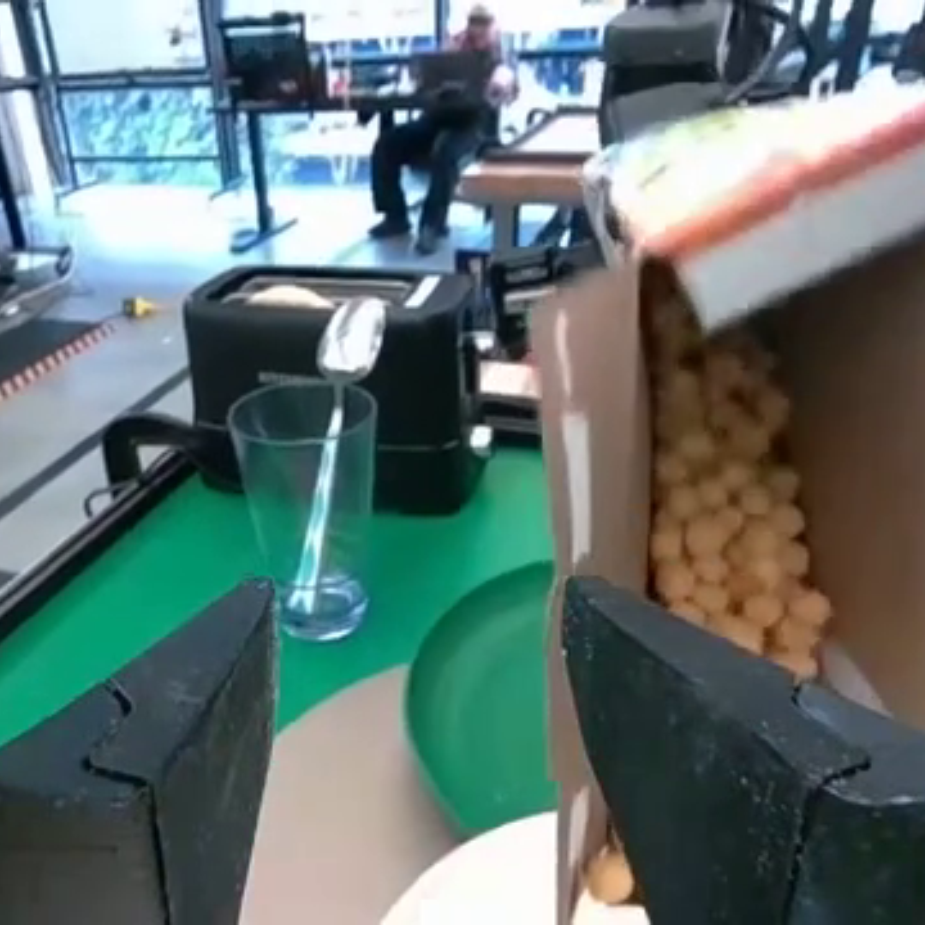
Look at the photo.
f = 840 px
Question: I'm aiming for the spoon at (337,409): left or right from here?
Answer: Left for the spoon at (337,409).

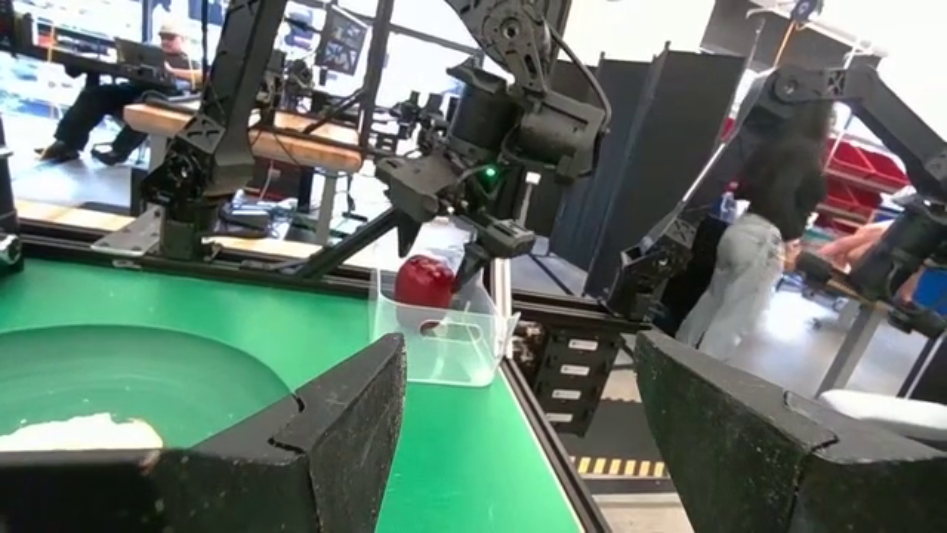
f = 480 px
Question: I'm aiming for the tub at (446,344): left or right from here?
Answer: Left for the tub.

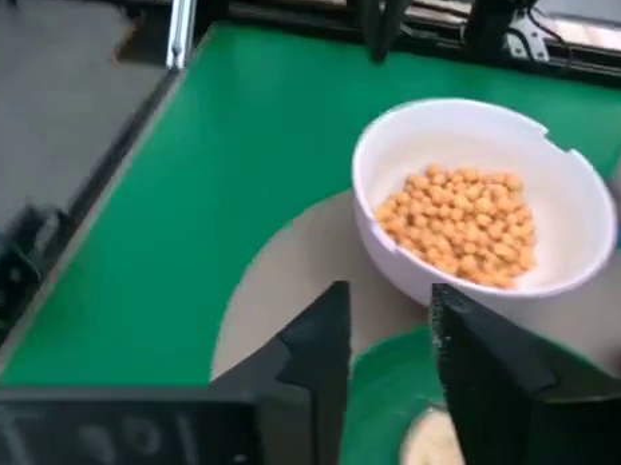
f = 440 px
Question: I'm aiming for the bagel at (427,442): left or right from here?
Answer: Right for the bagel at (427,442).

